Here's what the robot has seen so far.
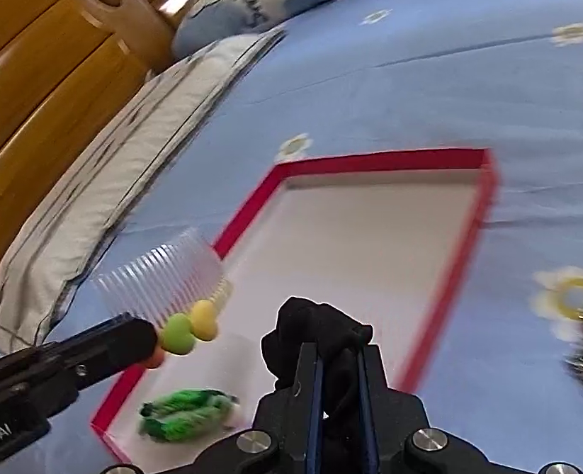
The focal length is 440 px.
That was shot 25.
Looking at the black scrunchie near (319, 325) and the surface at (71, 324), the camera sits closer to the black scrunchie near (319, 325).
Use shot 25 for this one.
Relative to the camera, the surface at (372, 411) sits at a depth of 8.8 centimeters.
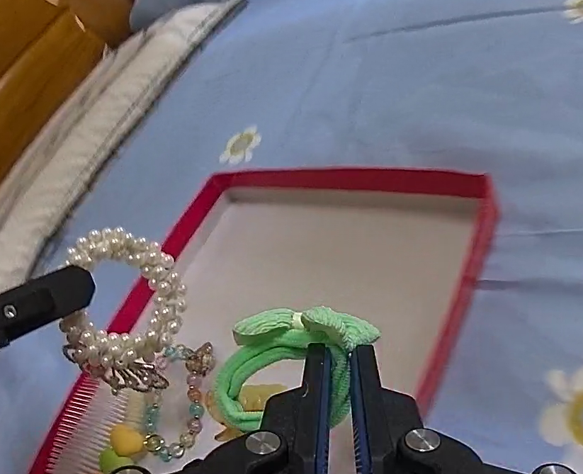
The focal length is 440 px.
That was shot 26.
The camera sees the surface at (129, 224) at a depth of 41.7 centimeters.
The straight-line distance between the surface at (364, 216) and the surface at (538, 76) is 15.0 centimeters.
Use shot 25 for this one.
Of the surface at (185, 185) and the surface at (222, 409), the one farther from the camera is the surface at (185, 185).
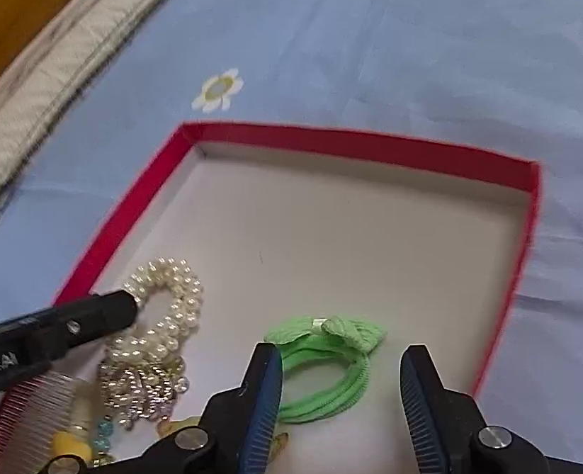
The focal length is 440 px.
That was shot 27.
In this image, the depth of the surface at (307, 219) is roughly 20.7 centimeters.
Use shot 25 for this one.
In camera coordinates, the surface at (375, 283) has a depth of 27.8 centimeters.
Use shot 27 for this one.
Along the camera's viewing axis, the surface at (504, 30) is 21.6 centimeters out.
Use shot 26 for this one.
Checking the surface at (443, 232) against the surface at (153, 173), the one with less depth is the surface at (443, 232).
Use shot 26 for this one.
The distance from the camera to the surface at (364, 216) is 24.9 centimeters.
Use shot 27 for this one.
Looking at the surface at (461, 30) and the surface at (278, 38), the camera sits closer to the surface at (461, 30).
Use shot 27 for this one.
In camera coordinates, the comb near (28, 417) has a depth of 19.8 centimeters.
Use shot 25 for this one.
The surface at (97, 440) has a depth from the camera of 31.5 centimeters.
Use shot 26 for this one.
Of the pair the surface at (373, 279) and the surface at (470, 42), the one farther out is the surface at (470, 42).
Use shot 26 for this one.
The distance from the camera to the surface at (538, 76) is 23.8 centimeters.
